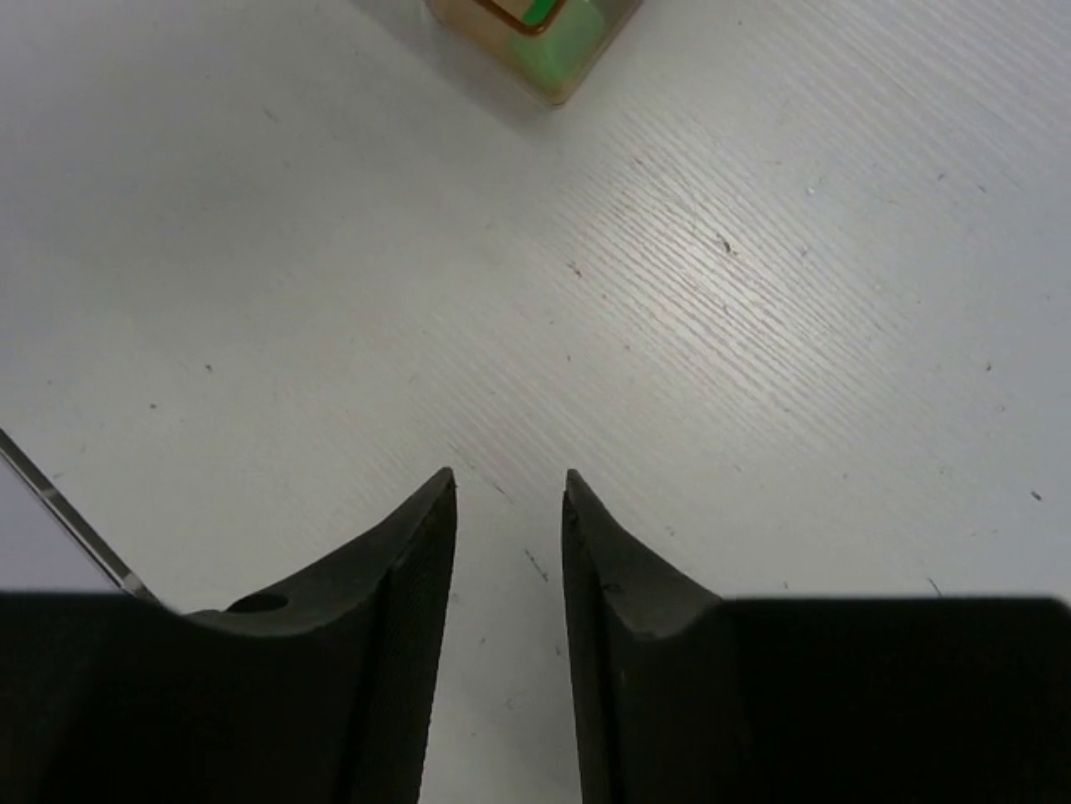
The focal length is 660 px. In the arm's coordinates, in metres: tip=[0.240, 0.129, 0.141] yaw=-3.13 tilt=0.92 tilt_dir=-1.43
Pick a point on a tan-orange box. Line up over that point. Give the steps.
Tan-orange box: pixel (536, 34)
Where the gripper would land: (573, 459)
Offset right in the picture ~ -0.005 m
Offset up in the picture ~ 0.141 m
Picture right, in the arm's axes = (cos(yaw), sin(yaw)) = (cos(-3.13), sin(-3.13)) = (-1.000, -0.012)
Picture up, in the arm's axes = (-sin(yaw), cos(yaw)) = (0.012, -1.000)
Move = offset right * picture right + offset up * picture up = -0.005 * (-1.000, -0.012) + 0.141 * (0.012, -1.000) = (0.007, -0.141) m
Target = tip + move = (0.240, 0.129) + (0.007, -0.141) = (0.247, -0.012) m
Length of the move = sqrt(0.007**2 + (-0.141)**2) = 0.141 m
Lined up before the move (within 0.02 m)? 0.141 >= 0.02, so no
